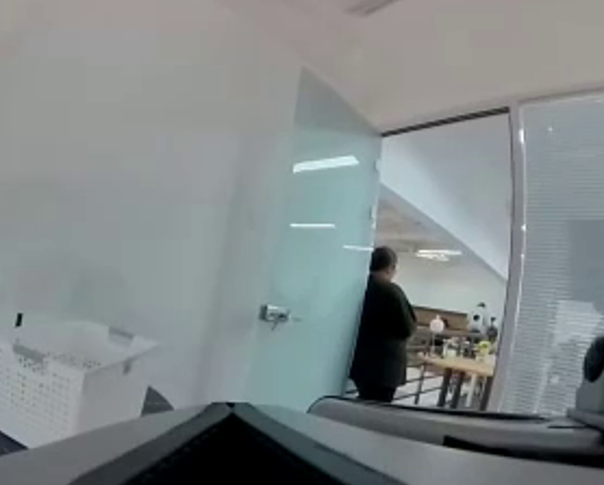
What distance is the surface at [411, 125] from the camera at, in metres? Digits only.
2.174
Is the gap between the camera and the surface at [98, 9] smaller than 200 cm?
Yes
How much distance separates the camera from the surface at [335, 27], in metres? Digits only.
2.402
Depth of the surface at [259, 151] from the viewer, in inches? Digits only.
64.9
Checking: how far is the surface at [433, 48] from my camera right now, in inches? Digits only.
84.9
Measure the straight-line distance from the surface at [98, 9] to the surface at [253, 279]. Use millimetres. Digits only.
1449
